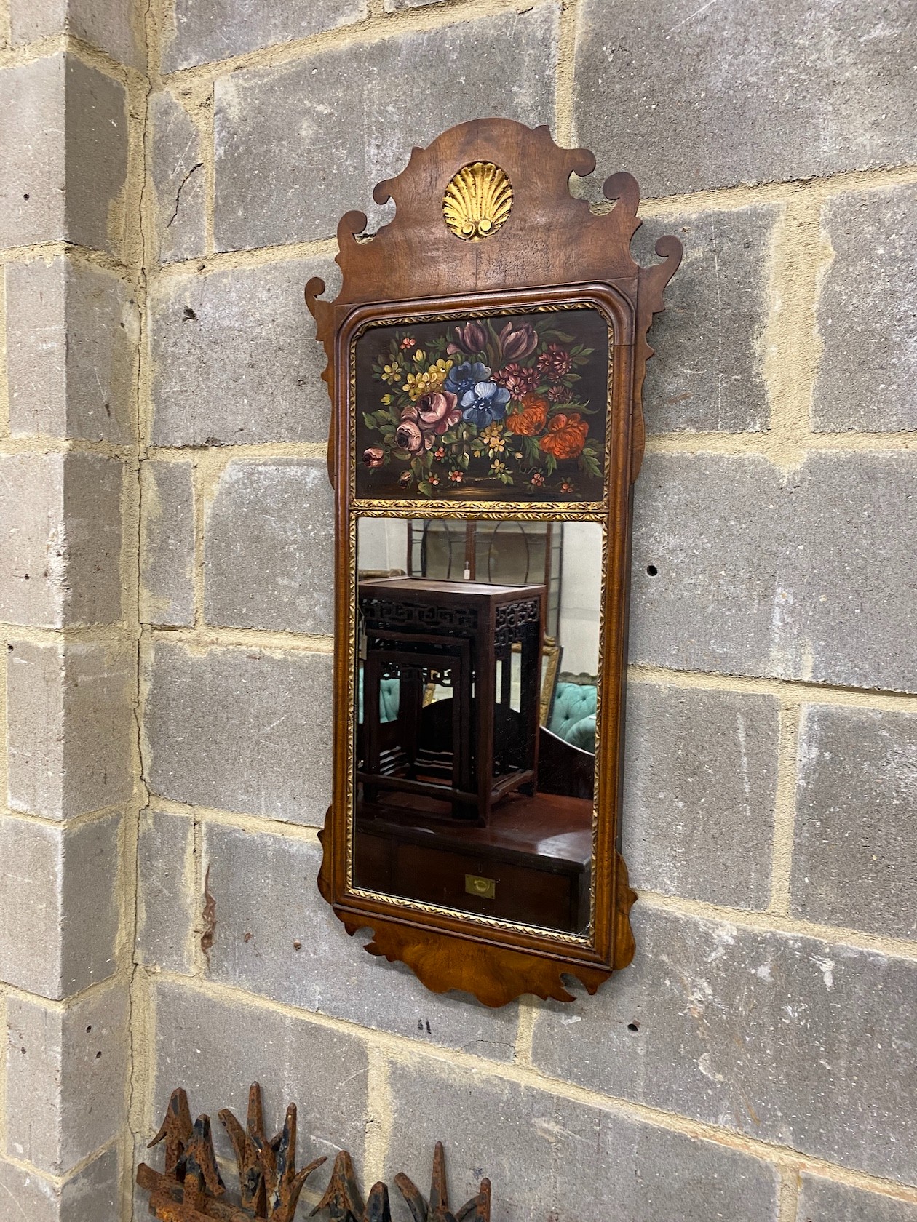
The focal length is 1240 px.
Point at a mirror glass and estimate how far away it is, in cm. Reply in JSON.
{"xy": [477, 715], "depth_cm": 132.2}
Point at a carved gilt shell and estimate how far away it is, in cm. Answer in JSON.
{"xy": [477, 201], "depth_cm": 129.2}
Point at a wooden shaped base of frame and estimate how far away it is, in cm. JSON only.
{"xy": [487, 957], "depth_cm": 134.9}
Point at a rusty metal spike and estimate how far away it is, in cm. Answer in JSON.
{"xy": [175, 1130], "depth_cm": 155.5}
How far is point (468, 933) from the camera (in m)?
1.35
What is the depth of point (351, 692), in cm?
139.3
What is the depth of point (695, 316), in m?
1.25
